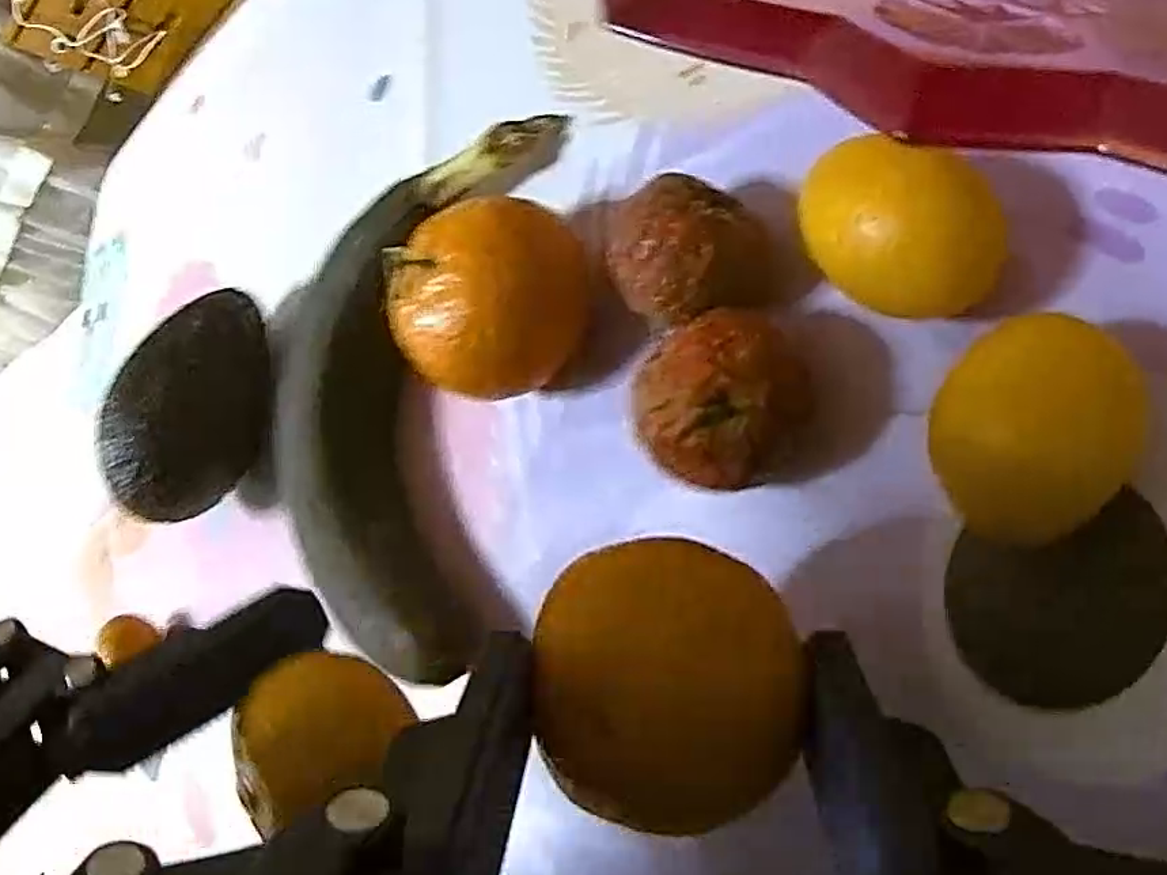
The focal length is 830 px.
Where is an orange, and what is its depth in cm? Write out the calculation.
Position in the image: (665, 650)
Endpoints: (535, 690), (807, 682)
Size in pixels = √((807 − 535)² + (690 − 682)²) = 272 px
Actual size ≈ 3.7 cm
Depth = focal length × actual size / size in pixels = 830 × 3.7 / 272 = 11.3 cm
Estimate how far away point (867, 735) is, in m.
0.094
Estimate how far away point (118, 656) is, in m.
0.261
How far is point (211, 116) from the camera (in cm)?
35.4
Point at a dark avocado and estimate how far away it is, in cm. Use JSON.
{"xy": [182, 423], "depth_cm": 22.7}
